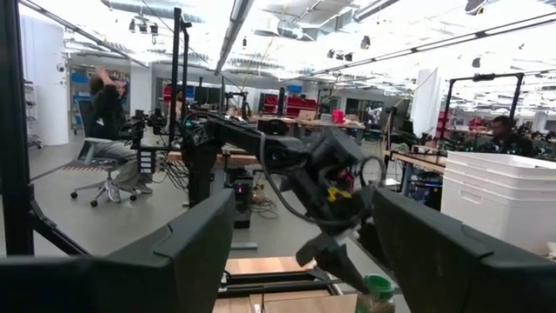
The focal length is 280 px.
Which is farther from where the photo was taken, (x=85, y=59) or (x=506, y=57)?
(x=85, y=59)

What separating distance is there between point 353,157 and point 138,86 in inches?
237.97

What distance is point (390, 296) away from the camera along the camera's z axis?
412 millimetres

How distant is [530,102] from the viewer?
4.499 m

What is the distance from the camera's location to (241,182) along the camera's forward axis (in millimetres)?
2919

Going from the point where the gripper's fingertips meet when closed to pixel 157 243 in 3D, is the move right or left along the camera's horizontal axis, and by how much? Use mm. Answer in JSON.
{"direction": "left", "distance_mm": 38}

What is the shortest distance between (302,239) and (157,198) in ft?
6.447

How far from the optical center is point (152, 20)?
5.351 metres

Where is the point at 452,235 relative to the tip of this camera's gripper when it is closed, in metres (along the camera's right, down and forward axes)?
(0.032, 0.001, -0.042)

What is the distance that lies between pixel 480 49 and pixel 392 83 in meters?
1.483

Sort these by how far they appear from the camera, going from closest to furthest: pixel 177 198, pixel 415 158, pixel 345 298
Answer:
1. pixel 345 298
2. pixel 415 158
3. pixel 177 198

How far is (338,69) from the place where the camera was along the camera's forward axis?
18.508ft

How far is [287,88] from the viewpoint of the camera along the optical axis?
573.1cm

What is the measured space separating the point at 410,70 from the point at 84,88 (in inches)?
252.71

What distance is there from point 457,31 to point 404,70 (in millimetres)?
1060

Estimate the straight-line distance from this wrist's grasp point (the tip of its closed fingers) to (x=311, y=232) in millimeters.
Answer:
3155

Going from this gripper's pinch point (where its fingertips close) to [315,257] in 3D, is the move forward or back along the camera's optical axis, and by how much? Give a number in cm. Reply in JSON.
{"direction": "forward", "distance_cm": 29.4}

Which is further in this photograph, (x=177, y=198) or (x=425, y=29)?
(x=425, y=29)

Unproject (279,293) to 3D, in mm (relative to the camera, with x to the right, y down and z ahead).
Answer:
(7, 381, 771)

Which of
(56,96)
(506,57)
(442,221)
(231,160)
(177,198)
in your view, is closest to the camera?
(442,221)

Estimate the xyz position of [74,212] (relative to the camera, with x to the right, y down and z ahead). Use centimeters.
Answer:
(-218.6, 62.9, 302.0)

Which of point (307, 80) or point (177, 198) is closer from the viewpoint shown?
point (177, 198)

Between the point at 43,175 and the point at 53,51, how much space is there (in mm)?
2478

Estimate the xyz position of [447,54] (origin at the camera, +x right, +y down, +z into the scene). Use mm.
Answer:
(3027, -1767, 4950)

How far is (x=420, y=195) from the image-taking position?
3.425 metres

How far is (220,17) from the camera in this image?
4.862m

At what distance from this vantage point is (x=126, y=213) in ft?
10.219
